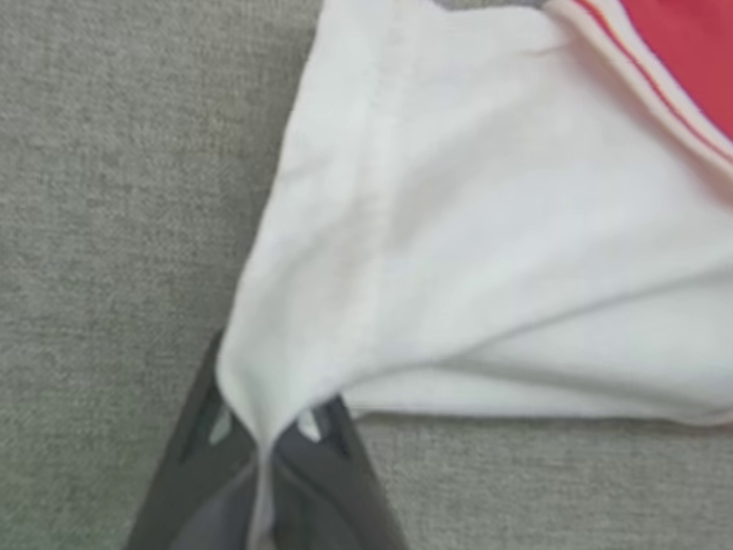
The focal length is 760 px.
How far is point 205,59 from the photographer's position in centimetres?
13.3

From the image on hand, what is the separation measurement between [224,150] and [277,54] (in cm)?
2.2

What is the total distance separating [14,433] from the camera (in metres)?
0.109

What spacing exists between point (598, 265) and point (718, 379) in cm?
3.4

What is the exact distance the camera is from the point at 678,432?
6.47 inches

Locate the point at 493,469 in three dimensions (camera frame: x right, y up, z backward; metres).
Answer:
(0.023, -0.036, -0.145)

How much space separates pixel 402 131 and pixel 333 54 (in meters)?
0.018

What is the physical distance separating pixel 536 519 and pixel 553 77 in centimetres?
8.3

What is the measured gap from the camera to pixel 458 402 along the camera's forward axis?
13.3 cm

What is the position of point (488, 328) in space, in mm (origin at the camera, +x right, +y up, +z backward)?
(19, -9, -126)

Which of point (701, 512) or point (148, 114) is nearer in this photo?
point (148, 114)

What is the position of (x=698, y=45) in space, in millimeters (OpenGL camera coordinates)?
(70, 49, -176)

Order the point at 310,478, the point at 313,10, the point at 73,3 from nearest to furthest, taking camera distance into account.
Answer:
the point at 310,478, the point at 73,3, the point at 313,10

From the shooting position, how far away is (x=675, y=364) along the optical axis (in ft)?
0.474

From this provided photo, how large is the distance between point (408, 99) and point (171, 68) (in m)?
0.042

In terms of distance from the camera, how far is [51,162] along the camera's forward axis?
118mm

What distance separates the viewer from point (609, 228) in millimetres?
139

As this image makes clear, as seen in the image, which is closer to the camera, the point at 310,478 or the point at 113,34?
the point at 310,478

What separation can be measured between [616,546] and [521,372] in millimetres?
46

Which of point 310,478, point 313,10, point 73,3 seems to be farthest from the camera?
point 313,10

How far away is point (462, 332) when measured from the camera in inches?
4.85

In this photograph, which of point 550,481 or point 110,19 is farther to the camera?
point 550,481

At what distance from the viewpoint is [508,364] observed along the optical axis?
0.433 feet
